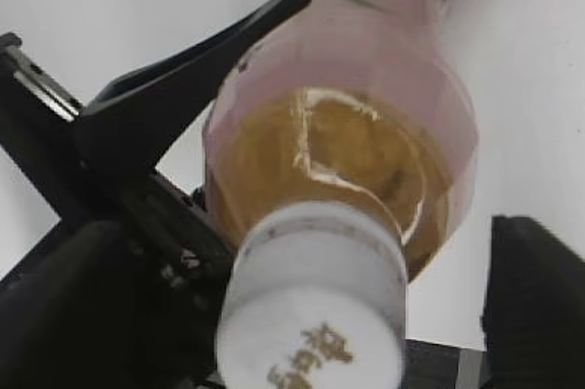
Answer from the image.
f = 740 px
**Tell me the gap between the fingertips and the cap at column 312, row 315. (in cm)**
0.7

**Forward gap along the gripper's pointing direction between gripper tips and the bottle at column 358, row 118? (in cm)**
3.4

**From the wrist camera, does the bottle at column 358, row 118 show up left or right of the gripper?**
right

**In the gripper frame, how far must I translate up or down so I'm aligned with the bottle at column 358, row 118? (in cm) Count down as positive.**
-1.3

